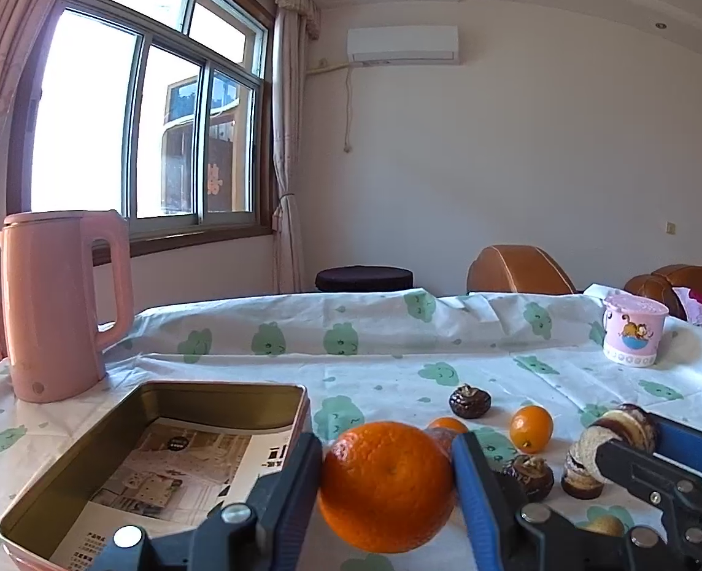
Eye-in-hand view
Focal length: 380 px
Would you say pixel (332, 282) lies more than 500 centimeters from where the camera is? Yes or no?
No

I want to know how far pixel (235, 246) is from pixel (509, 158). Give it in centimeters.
187.7 centimeters

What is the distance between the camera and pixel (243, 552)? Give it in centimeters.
6.2 centimeters

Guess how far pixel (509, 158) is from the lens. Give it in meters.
2.360 meters

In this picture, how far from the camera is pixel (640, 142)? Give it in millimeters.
2059 millimeters

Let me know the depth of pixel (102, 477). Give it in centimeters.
19.9 centimeters

